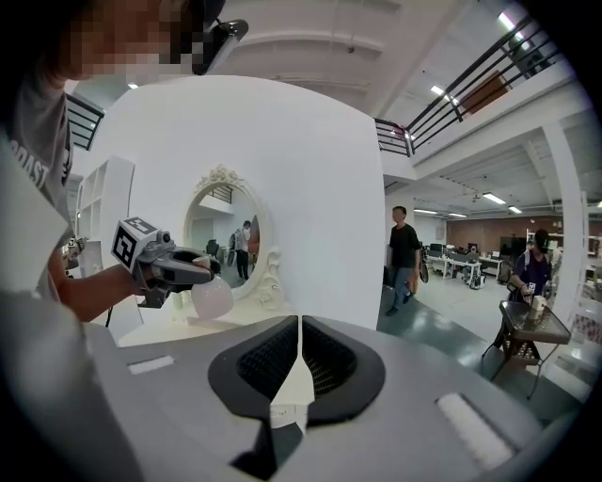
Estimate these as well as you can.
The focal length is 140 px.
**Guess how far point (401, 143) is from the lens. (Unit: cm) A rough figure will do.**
Estimated at 242 centimetres.

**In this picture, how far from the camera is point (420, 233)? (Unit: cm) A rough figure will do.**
It's 476 centimetres away.

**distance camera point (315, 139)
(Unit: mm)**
Somewhere near 724 millimetres.

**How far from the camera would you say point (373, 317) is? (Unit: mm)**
I'd estimate 797 millimetres.

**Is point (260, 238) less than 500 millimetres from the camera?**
No

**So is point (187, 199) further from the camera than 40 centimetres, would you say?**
Yes

